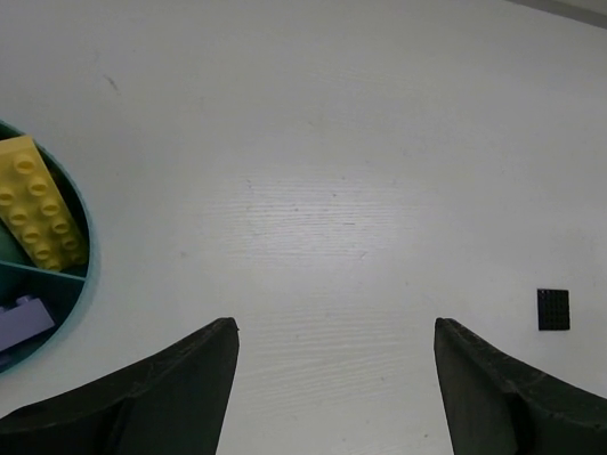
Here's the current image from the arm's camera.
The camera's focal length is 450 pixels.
How far must the fingertips go to be at the yellow brick near (33,203) in millimetres?
The yellow brick near (33,203) is located 200 mm from the end effector's fingertips.
After a 140 mm push forward along its pointing axis, is the end effector still shy of the lilac brick near (16,323)? Return a boolean.
False
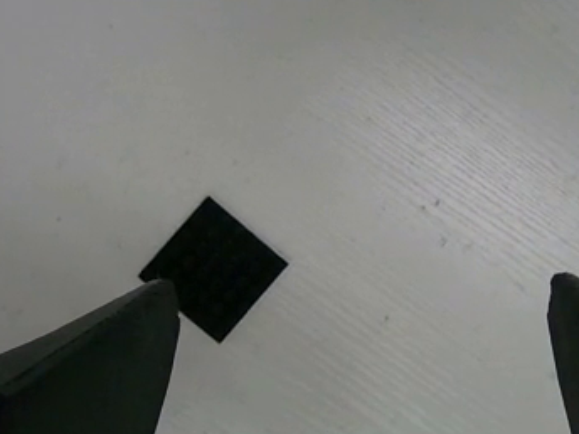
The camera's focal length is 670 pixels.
How far must the fingertips go to be at the black square in millimetres?
The black square is located 167 mm from the end effector's fingertips.
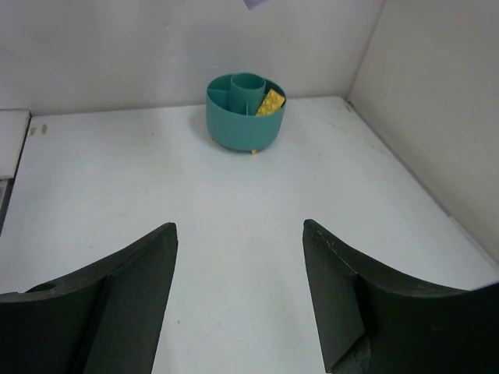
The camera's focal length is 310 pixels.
How far must the fingertips go to be at the divided bowl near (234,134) in millimetres?
The divided bowl is located 413 mm from the end effector's fingertips.
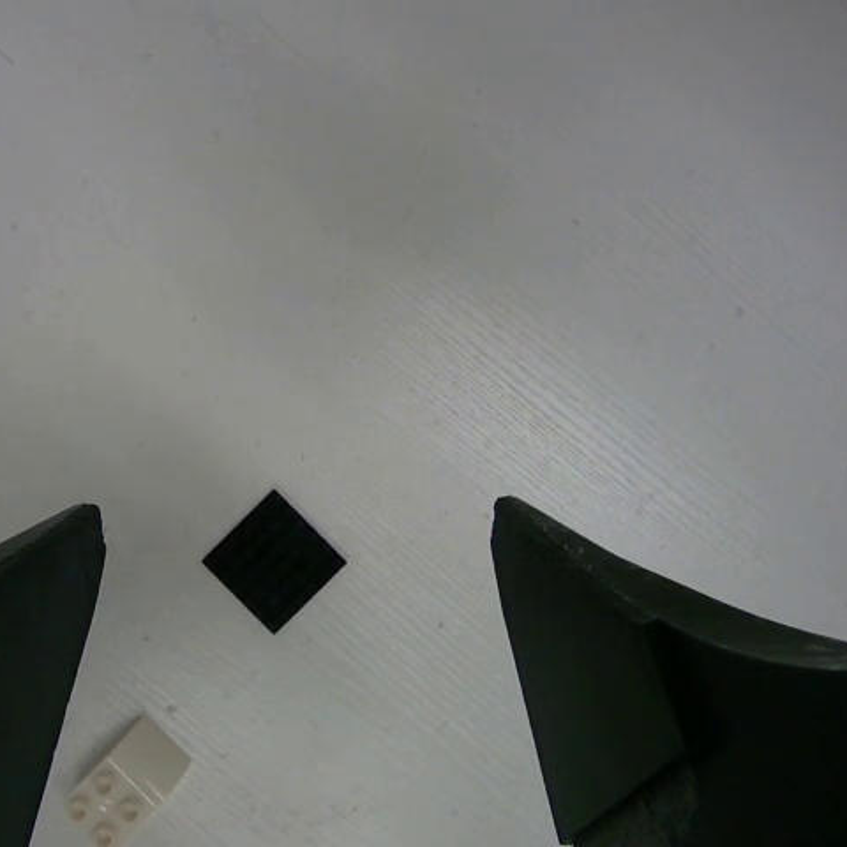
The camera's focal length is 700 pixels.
How far must the fingertips go to be at the flat black square in millimetres?
The flat black square is located 177 mm from the end effector's fingertips.
